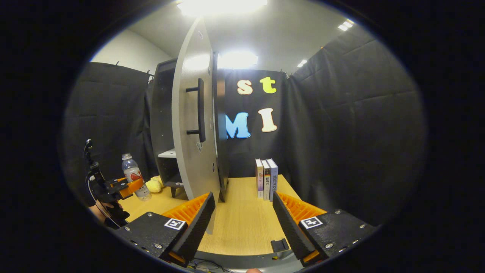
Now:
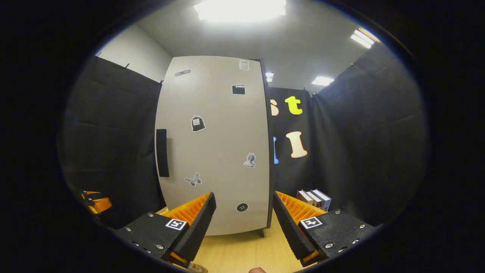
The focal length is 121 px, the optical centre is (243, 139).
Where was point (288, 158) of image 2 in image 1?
[259, 132]
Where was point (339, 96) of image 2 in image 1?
[310, 75]
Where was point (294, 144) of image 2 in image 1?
[266, 119]
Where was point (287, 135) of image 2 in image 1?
[259, 111]
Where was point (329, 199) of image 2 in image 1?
[276, 167]
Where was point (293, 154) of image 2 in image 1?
[264, 129]
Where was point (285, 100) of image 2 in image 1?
[260, 80]
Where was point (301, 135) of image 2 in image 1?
[273, 112]
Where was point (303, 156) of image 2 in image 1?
[273, 131]
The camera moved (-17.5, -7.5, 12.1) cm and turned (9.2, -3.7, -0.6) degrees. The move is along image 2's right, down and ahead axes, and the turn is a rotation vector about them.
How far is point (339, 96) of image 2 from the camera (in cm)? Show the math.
Match in image 1: (310, 75)
Lens distortion: too large to triangulate
Depth ~ 73.4 cm
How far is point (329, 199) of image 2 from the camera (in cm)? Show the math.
Match in image 1: (276, 167)
Lens distortion: too large to triangulate
Depth ~ 34.3 cm
